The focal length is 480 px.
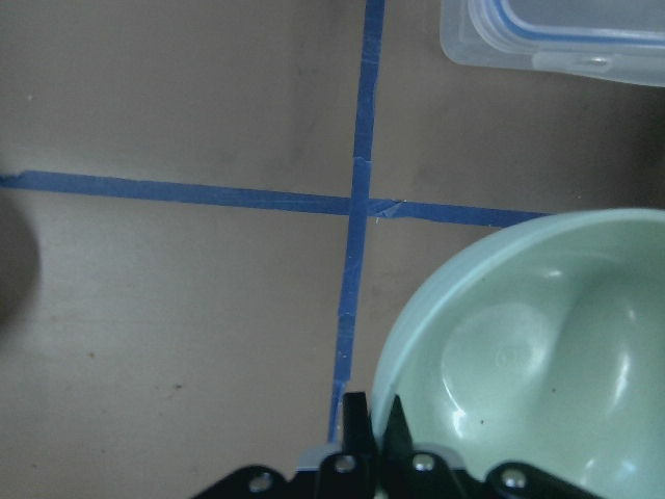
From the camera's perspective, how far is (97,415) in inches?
10.60

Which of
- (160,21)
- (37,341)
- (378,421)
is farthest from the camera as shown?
(37,341)

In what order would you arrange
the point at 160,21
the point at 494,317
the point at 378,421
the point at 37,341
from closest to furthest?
the point at 378,421
the point at 494,317
the point at 160,21
the point at 37,341

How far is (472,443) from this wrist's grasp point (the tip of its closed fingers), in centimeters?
5.6

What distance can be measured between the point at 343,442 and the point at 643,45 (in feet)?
0.61

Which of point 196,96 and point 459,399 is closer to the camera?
point 459,399

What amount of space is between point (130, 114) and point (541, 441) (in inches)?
9.50

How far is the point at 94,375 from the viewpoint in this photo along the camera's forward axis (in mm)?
266

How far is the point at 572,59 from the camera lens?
0.635 ft

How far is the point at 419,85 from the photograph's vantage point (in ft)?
0.84

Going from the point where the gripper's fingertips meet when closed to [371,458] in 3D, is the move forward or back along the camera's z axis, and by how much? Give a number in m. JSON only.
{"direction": "back", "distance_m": 0.040}

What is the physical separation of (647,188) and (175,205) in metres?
0.27

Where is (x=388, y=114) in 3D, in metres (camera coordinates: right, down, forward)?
(0.028, -0.072, 0.257)

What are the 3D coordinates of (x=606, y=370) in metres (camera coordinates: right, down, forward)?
(0.105, 0.047, 0.187)

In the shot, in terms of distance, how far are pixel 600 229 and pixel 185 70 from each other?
202mm

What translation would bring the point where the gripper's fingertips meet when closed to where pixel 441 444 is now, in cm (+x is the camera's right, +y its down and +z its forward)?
(2.9, 1.7, 2.4)

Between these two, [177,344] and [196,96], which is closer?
[196,96]

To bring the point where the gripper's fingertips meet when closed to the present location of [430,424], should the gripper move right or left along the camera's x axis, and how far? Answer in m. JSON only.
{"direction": "right", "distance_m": 0.025}

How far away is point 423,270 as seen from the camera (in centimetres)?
27.3

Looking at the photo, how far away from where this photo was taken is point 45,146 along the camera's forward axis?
24.4 centimetres

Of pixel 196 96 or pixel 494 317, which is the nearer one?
pixel 494 317

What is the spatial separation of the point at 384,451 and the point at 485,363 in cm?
7.7

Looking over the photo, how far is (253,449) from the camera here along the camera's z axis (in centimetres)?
28.1

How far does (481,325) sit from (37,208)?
0.22 m

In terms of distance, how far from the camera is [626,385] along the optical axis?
0.18m

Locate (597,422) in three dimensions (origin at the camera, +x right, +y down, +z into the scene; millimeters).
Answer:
(102, 67, 187)

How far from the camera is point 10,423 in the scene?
0.27 meters
